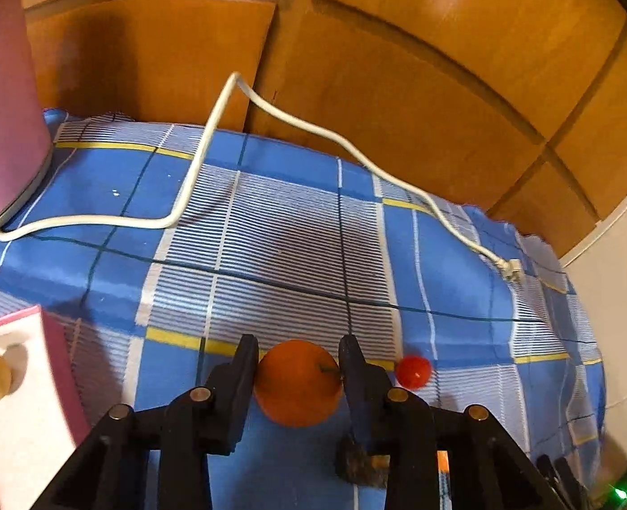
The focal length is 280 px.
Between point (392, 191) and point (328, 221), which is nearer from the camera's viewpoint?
point (328, 221)

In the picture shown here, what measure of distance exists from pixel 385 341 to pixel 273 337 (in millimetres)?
83

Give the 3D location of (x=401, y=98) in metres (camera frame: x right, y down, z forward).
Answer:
(0.097, -0.169, 0.253)

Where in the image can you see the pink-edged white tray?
(48, 360)

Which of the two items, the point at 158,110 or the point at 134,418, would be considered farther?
the point at 158,110

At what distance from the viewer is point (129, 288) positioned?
137mm

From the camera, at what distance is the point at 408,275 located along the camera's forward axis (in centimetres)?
23.4

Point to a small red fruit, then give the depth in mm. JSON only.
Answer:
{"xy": [412, 371], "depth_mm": 165}

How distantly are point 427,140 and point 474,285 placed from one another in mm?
177

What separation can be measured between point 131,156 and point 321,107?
7.62 inches

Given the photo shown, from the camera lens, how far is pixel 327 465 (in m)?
0.125

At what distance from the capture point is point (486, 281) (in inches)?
9.81

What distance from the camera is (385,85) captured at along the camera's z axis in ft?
0.793

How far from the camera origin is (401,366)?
172mm

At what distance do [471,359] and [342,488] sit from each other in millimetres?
163

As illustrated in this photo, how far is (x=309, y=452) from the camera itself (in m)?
0.127

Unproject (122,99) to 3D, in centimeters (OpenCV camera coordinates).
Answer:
(-20.8, -17.8, 21.5)

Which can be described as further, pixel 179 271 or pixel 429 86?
pixel 429 86

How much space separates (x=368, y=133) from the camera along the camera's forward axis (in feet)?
0.947
